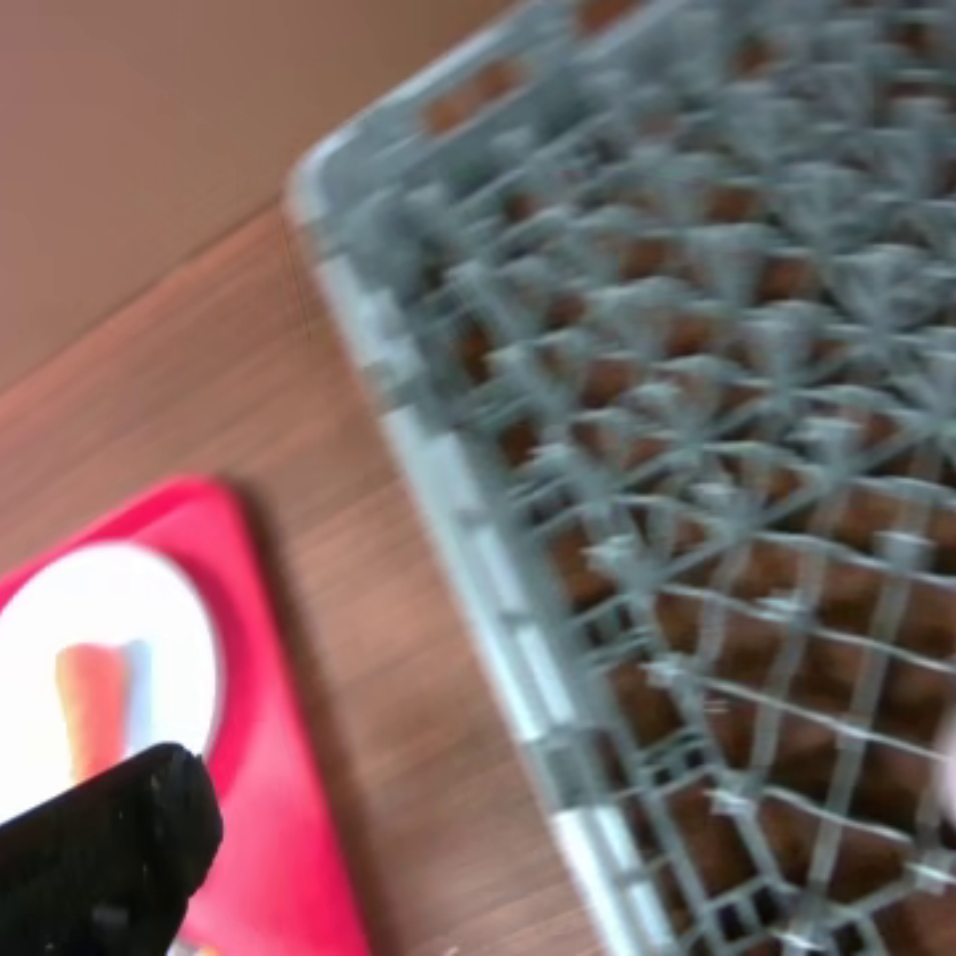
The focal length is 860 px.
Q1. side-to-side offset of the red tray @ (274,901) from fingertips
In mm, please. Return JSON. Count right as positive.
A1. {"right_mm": -181}

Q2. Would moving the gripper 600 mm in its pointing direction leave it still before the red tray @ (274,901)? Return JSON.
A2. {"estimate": false}

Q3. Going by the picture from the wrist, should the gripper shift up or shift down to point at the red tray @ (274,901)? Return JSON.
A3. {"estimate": "down"}

